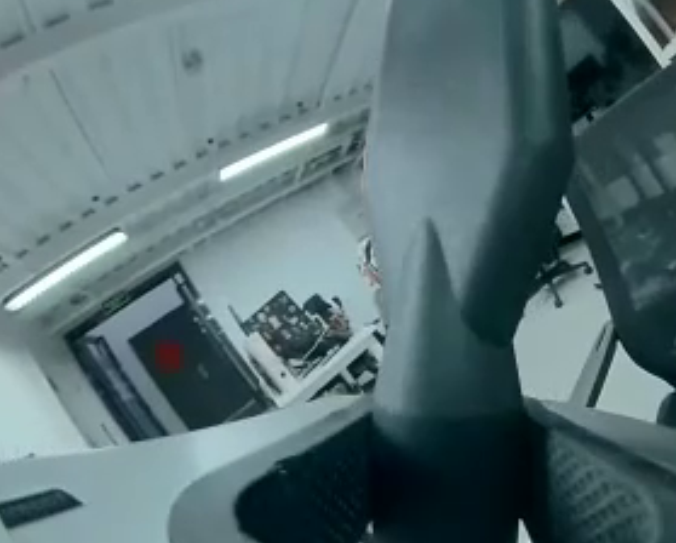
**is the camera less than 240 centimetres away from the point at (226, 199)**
no

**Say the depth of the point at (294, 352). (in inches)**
79.8

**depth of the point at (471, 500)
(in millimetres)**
85

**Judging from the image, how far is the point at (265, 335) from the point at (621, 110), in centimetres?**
191.8

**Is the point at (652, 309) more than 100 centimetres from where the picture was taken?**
no

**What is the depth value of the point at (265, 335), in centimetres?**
206.0

